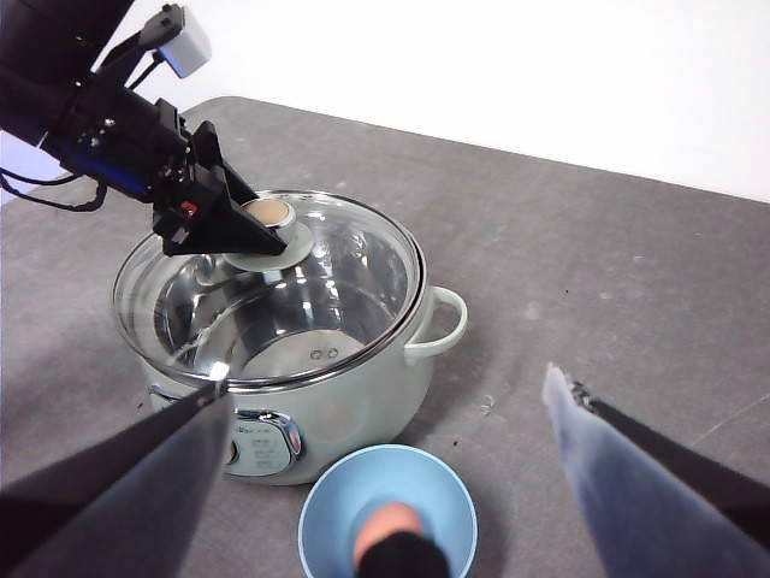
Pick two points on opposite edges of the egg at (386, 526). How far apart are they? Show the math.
True size ≈ 4.9 cm
Endpoints: (354, 545), (416, 510)
Size in the image = √((416 − 354)² + (545 − 510)²) = 71 px
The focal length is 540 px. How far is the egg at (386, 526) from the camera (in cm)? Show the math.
Depth = focal length × true size / size in the image = 540 × 4.9 / 71 = 37.3 cm
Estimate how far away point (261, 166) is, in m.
0.849
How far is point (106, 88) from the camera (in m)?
0.322
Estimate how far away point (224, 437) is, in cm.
12.4
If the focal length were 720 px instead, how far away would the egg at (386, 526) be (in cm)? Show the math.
Depth = focal length × true size / size in the image = 720 × 4.9 / 71 = 49.7 cm
